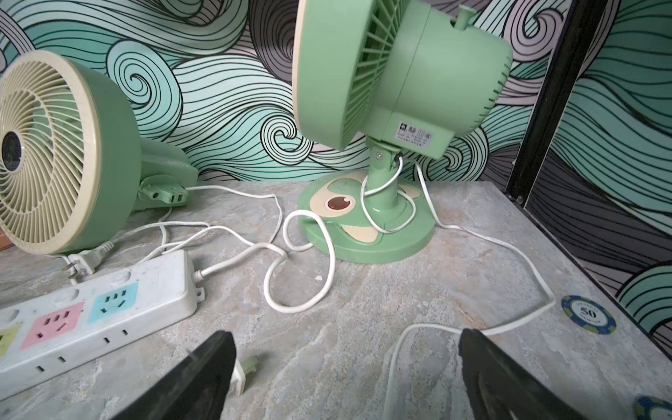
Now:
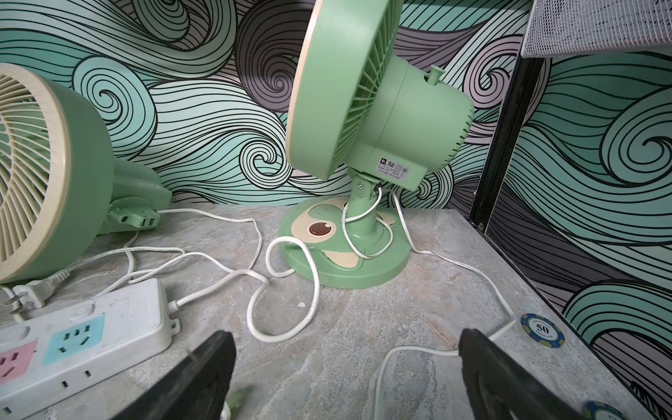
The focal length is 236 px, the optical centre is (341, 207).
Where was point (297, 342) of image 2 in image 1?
[313, 314]
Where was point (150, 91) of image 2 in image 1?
[174, 72]
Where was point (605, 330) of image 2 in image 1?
[669, 318]
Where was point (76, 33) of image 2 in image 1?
[104, 18]
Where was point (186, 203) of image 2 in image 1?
[214, 181]
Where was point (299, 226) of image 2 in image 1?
[318, 201]
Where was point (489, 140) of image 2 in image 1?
[534, 99]
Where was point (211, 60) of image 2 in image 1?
[226, 33]
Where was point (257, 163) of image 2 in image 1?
[278, 139]
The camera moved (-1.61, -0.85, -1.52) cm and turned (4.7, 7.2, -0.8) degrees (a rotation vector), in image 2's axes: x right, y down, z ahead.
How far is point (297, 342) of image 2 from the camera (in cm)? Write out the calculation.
In image 1: (313, 314)
Lens distortion: small, but non-square pixels can throw off triangulation
Depth by eye ≈ 25.8 cm
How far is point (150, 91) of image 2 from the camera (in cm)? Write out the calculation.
In image 1: (174, 72)
Lens distortion: small, but non-square pixels can throw off triangulation
Depth by eye ≈ 44.3 cm
